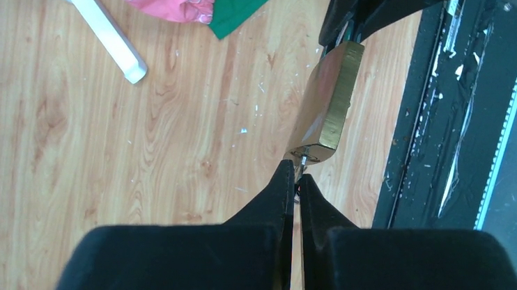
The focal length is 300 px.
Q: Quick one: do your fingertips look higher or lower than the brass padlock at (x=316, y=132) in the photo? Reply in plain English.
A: The fingertips are lower in the photo.
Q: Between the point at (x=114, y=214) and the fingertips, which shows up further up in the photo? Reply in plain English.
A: In the photo, the fingertips appear further up.
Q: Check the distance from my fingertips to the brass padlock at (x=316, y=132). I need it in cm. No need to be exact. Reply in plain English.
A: The brass padlock at (x=316, y=132) lies roughly 3 cm from the fingertips.
